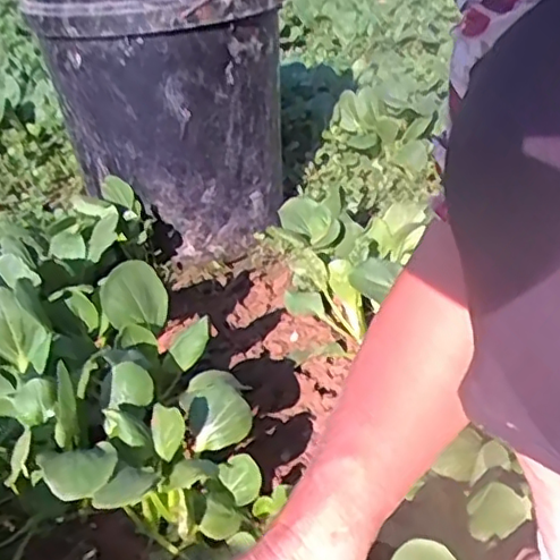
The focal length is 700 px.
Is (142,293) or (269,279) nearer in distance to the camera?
(142,293)

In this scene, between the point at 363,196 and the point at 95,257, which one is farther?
the point at 363,196

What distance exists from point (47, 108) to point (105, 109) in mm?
593

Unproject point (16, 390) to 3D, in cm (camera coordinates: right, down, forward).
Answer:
(-21.4, 9.0, 57.0)

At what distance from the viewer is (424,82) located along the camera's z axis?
1.488m

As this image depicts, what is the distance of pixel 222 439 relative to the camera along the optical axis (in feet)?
1.840

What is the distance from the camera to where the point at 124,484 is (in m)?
0.489

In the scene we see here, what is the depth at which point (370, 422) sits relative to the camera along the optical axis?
0.313 metres

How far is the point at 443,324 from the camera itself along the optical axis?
333 millimetres

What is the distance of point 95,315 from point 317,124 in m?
0.745

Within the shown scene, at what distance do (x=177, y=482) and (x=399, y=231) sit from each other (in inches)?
17.22

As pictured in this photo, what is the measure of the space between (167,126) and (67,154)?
0.532m

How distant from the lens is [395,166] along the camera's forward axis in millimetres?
1241

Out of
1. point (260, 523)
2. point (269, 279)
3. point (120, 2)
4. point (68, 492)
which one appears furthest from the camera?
point (269, 279)

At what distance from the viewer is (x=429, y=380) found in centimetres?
31.8

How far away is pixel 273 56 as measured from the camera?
965 mm

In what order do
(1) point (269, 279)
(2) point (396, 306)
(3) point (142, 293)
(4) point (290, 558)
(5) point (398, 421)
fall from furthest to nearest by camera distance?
(1) point (269, 279) > (3) point (142, 293) > (2) point (396, 306) > (5) point (398, 421) > (4) point (290, 558)

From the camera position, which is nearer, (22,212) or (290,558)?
(290,558)

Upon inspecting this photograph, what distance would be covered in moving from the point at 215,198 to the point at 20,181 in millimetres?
500

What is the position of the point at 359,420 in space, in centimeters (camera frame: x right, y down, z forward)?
(3.6, 6.4, 31.8)

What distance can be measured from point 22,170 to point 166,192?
483 mm

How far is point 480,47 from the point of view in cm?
27.0

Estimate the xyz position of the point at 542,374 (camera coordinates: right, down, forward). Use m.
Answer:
(0.092, 0.033, 0.244)
